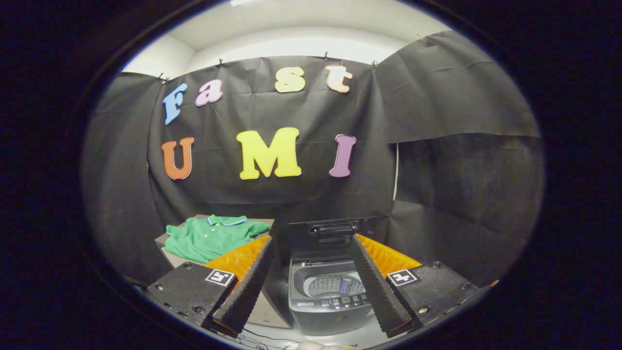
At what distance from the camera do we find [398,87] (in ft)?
2.156

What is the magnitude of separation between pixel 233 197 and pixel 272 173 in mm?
305

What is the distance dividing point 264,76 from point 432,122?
1009mm

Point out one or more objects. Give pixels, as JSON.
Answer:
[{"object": "low grey stand", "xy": [177, 261]}]

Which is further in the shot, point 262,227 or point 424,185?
point 424,185

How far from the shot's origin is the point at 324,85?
2.738ft

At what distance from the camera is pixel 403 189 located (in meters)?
0.860

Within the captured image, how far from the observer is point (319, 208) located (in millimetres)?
990

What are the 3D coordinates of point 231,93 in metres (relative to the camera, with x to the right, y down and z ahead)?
(-0.531, -0.606, 0.744)

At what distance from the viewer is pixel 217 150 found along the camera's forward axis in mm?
787

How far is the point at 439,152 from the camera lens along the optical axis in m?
0.605

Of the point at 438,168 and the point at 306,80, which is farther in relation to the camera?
the point at 306,80

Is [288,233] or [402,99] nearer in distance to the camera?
[288,233]

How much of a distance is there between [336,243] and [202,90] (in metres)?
1.327

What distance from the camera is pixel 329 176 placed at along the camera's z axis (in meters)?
0.953

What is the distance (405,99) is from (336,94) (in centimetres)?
43.1

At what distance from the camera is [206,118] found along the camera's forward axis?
0.739 metres

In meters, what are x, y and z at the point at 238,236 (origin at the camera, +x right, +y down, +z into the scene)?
(-0.222, 0.198, 0.380)
